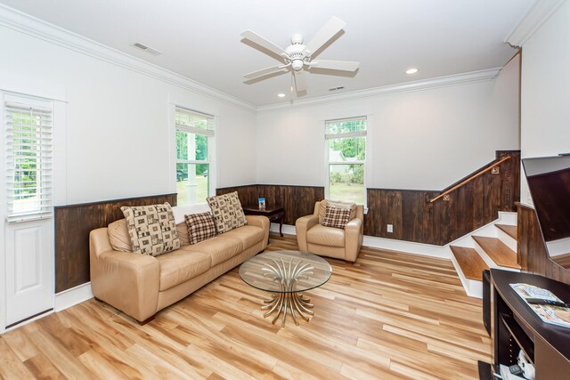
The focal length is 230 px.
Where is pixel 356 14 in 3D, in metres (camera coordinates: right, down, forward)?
(0.65, -1.58, 2.11)

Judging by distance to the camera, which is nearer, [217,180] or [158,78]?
[158,78]

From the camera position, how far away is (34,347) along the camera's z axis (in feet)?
6.07

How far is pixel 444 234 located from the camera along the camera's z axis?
3625mm

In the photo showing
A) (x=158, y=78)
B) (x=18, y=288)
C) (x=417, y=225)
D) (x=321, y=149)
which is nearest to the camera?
(x=18, y=288)

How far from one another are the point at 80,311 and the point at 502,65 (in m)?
5.78

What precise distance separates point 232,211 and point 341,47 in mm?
2649

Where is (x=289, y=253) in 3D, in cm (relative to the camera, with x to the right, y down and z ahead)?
(6, 77, 287)

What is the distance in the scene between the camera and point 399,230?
13.0 feet

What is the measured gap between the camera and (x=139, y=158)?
302cm

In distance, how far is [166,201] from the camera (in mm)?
3324

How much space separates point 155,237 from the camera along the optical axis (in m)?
2.55

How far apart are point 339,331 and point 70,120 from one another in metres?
3.33

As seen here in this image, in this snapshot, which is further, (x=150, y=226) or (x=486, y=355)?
(x=150, y=226)

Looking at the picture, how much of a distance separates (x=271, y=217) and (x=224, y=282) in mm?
1745

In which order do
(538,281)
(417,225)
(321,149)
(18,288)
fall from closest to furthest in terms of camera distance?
1. (538,281)
2. (18,288)
3. (417,225)
4. (321,149)

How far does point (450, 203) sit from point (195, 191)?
4.06 m

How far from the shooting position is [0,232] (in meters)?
2.02

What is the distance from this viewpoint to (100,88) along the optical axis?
262cm

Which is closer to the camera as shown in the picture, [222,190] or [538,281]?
[538,281]

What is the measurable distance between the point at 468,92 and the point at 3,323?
19.6 ft

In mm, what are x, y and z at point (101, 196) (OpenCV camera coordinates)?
(-2086, 71, 2664)

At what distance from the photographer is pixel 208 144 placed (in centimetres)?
418
